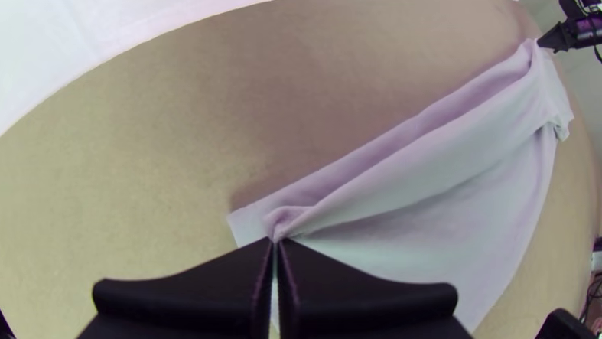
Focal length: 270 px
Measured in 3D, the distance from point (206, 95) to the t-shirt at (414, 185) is 168 mm.
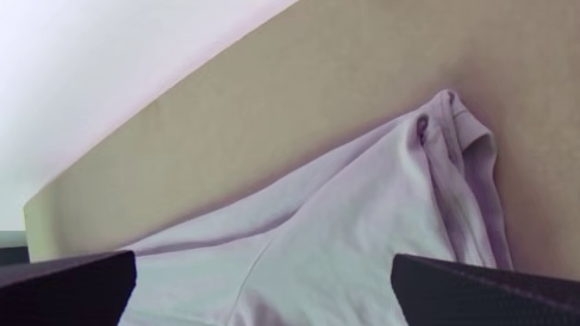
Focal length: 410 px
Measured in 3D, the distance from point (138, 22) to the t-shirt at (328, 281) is 272 mm.
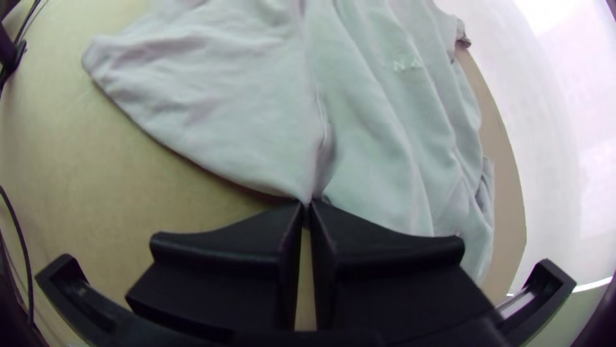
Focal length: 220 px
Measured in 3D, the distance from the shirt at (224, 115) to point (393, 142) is 99 mm.
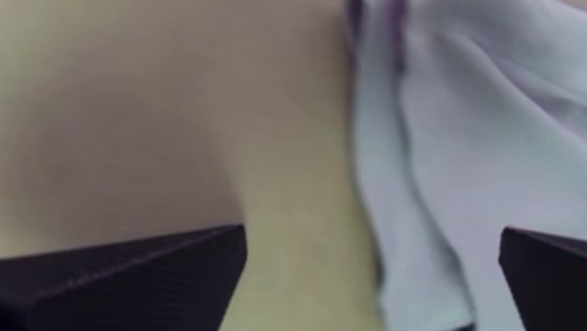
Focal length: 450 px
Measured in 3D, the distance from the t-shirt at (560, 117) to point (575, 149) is 16 mm.
